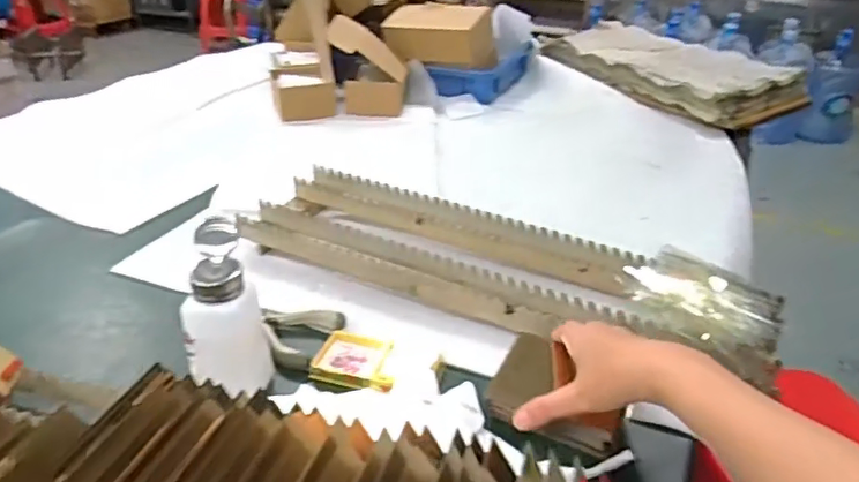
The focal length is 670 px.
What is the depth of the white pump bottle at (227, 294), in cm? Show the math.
Endpoints: (207, 218), (251, 394)
Physical span ≈ 14.8 cm
Span in pixels = √((251 − 207)² + (394 − 218)²) = 181 px
Depth = focal length × physical span / span in pixels = 670 × 14.8 / 181 = 54.8 cm
